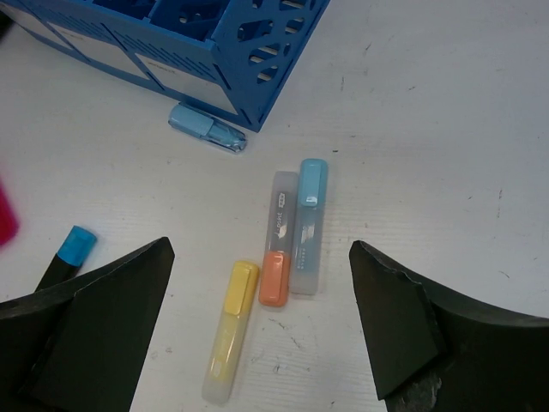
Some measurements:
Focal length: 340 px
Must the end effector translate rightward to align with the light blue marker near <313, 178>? Yes
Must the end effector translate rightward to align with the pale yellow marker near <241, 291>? No
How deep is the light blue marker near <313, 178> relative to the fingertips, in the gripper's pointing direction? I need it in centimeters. 12.5cm
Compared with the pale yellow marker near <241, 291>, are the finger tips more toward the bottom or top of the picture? Top
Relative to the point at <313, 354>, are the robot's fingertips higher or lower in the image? Higher
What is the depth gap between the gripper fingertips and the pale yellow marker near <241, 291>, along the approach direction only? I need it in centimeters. 4.5cm
